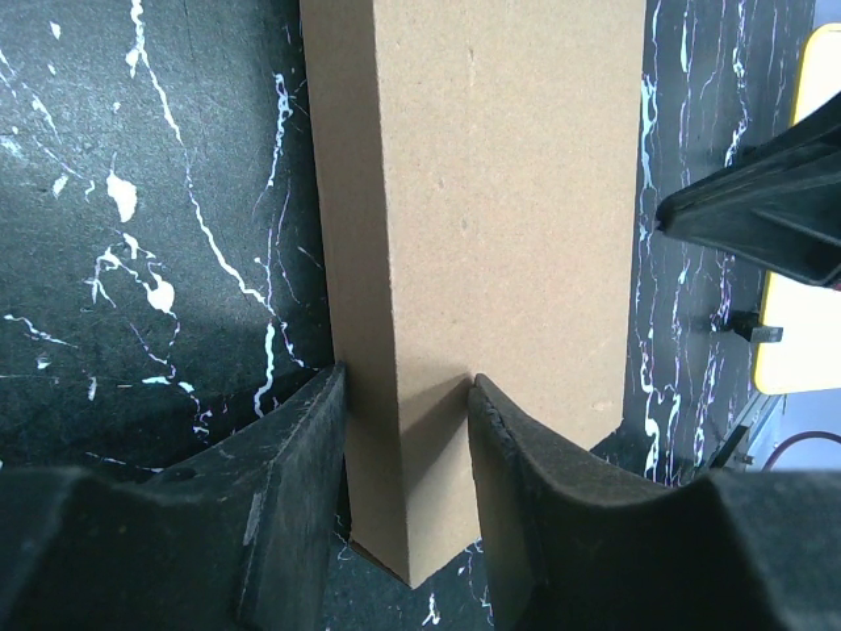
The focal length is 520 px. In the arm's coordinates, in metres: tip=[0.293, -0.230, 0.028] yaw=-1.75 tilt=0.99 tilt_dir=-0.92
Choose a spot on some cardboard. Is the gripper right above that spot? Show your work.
Cardboard: at (477, 124)
Going straight down, the gripper lands at: (404, 384)
Error right in the image ≈ 0.011 m
Error up in the image ≈ 0.071 m
Image right, in the arm's axes = (cos(yaw), sin(yaw)) = (cos(-1.75), sin(-1.75)) = (-0.178, -0.984)
Image up, in the arm's axes = (-sin(yaw), cos(yaw)) = (0.984, -0.178)
Move = error right × image right + error up × image up = 0.011 × (-0.178, -0.984) + 0.071 × (0.984, -0.178) = (0.068, -0.023) m
New position = tip + move = (0.293, -0.230) + (0.068, -0.023) = (0.361, -0.253) m
Length of the move = √(0.068² + (-0.023)²) = 0.072 m
Lined up (within 0.02 m)? 0.072 ≥ 0.02, so no
